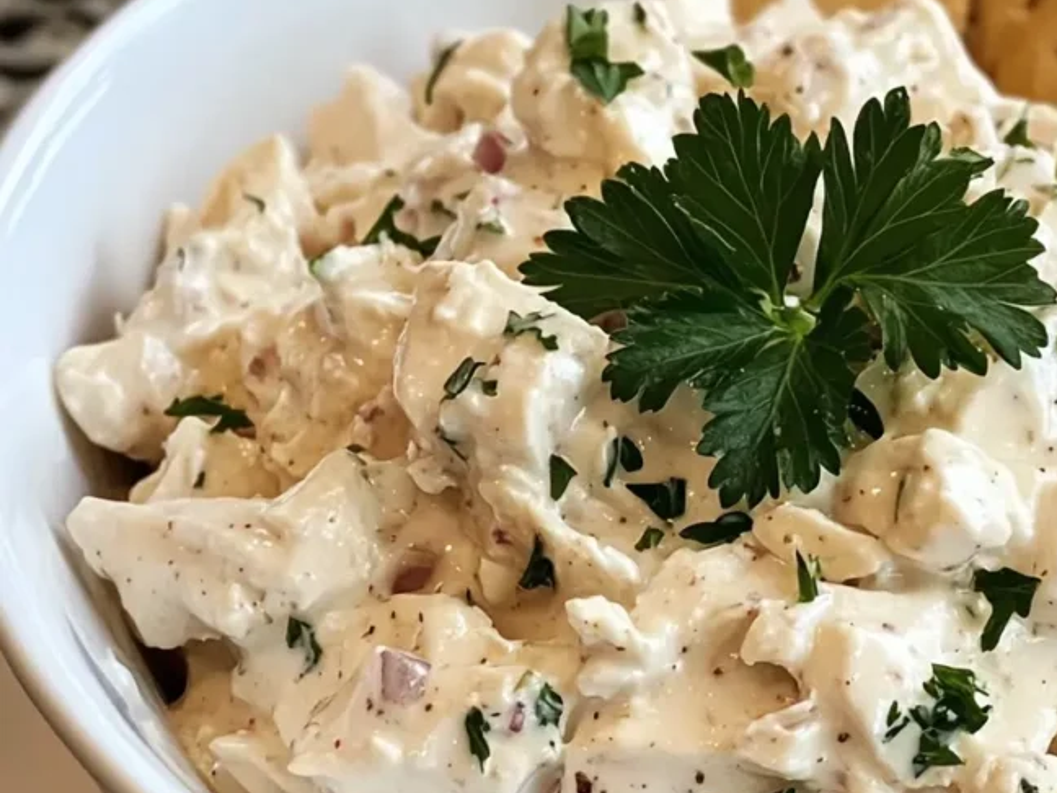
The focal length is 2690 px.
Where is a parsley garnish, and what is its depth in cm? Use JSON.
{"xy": [742, 270], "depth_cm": 26.7}
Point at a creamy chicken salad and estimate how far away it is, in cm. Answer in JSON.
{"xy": [788, 602], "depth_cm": 25.8}
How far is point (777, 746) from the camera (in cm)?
25.0
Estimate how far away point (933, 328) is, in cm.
26.3
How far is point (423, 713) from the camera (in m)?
0.252
